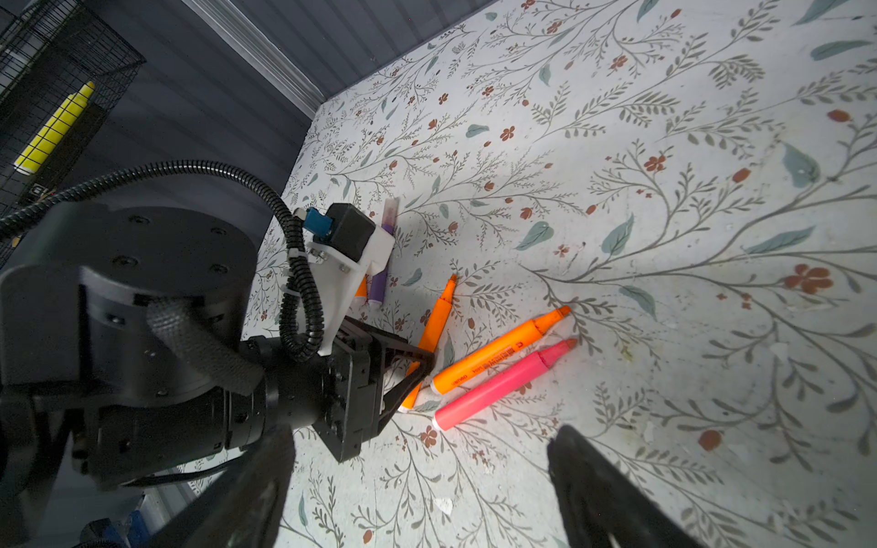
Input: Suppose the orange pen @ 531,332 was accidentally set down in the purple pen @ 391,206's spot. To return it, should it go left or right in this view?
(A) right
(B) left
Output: (A) right
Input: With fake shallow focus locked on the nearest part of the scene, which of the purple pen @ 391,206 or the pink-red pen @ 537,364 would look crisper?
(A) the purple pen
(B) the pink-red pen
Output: (B) the pink-red pen
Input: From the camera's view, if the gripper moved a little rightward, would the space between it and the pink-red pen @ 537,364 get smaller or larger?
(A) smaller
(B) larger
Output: (A) smaller
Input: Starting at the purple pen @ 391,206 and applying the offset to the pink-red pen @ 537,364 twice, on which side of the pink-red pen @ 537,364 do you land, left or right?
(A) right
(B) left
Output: (A) right
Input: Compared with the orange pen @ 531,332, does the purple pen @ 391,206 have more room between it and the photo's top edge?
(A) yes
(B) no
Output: (B) no
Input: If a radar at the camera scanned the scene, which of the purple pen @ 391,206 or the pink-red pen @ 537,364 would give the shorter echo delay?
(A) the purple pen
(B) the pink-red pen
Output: (B) the pink-red pen
